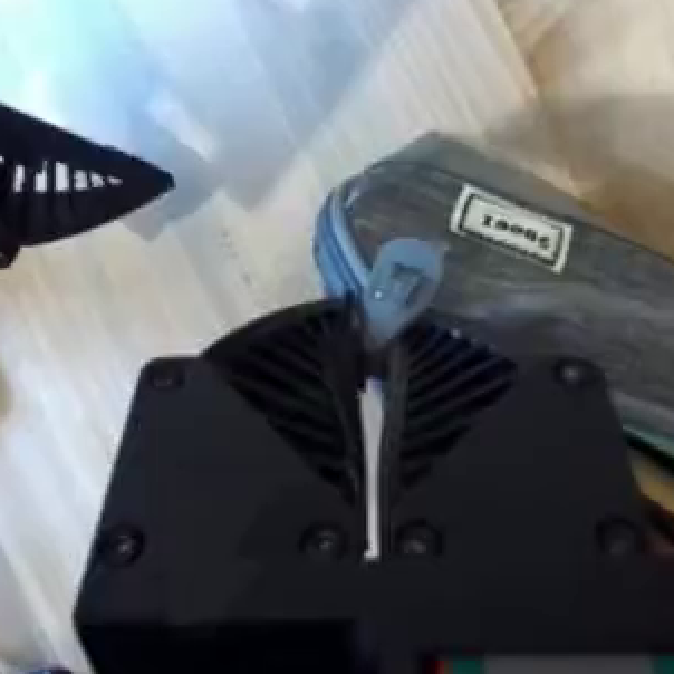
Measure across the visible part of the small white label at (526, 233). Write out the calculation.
Actual span ≈ 3.5 cm
Edge pixels: (456, 206), (567, 249)
Span in pixels = sqrt((567 - 456)^2 + (249 - 206)^2) = 119 px
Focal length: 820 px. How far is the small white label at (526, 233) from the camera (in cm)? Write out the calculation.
Distance from the camera = focal length * actual span / span in pixels = 820 * 3.5 / 119 = 24.1 cm
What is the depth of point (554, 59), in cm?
30.0
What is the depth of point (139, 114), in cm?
34.7
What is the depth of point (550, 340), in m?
0.225
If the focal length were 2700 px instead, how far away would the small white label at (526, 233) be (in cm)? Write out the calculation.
Distance from the camera = focal length * actual span / span in pixels = 2700 * 3.5 / 119 = 79.4 cm
